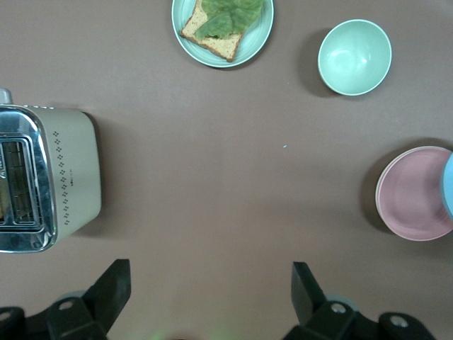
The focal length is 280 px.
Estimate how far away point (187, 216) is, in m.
0.631
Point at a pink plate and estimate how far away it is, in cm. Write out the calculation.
Location: (411, 209)
Opposite edges: (413, 149), (415, 240)
Apparent size = √((415 − 413)² + (240 − 149)²) = 91 px
Physical size ≈ 19.6 cm
Distance = focal length × physical size ÷ apparent size = 280 × 19.6 ÷ 91 = 60.3 cm
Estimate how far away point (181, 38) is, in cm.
55.1
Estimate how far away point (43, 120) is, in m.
0.450
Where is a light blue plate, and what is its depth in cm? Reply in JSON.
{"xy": [255, 37], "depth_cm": 55.1}
